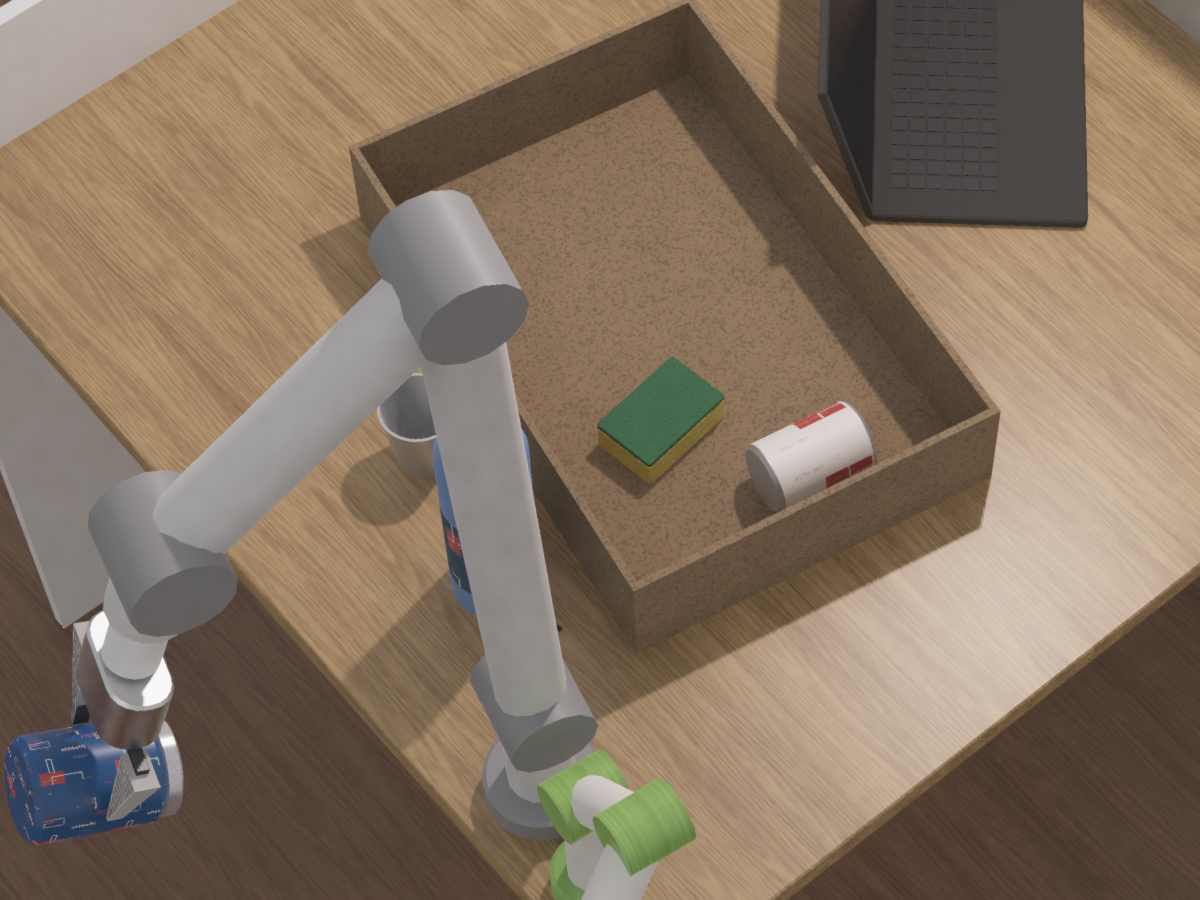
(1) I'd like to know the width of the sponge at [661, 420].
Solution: 0.08 m
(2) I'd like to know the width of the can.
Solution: 0.07 m
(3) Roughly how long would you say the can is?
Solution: 0.12 m
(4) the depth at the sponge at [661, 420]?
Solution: 3.03 m
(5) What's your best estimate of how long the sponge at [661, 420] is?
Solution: 0.12 m
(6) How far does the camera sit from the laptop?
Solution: 3.27 m
